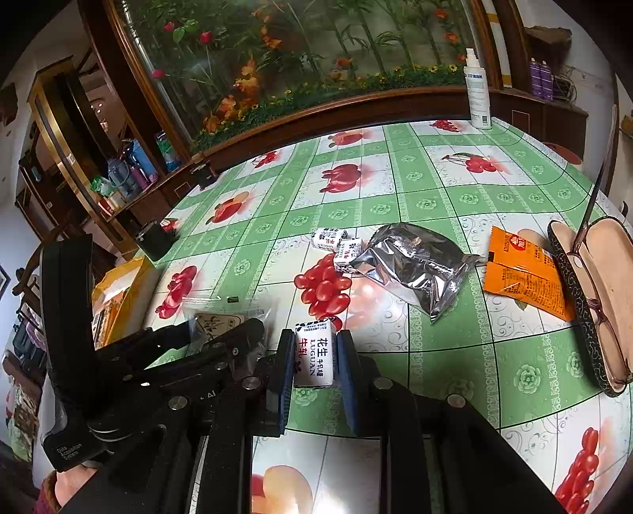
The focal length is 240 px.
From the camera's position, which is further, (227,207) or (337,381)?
(227,207)

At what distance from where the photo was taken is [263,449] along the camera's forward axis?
0.131m

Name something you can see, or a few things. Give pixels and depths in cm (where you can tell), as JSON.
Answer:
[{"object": "spray bottle", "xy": [477, 91]}, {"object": "small white candy block", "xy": [315, 352], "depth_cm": 11.0}]

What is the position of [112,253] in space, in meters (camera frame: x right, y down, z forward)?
(-2.727, -0.262, 2.462)

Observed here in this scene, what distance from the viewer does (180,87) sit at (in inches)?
37.25

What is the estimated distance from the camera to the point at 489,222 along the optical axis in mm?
190

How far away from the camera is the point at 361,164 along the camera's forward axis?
1.153 feet

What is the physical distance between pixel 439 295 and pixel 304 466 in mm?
143

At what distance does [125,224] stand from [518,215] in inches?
93.48

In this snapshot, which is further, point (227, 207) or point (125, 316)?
point (227, 207)

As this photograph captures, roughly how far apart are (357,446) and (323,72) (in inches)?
52.58

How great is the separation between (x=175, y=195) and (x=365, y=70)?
4.322 ft

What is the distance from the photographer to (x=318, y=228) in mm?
270

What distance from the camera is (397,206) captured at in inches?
9.98

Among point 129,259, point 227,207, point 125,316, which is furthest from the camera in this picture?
point 129,259

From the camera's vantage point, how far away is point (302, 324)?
0.405 ft

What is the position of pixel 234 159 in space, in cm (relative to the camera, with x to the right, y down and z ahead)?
(-45.0, -64.6, 123.1)

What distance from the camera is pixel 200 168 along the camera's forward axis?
1.781ft
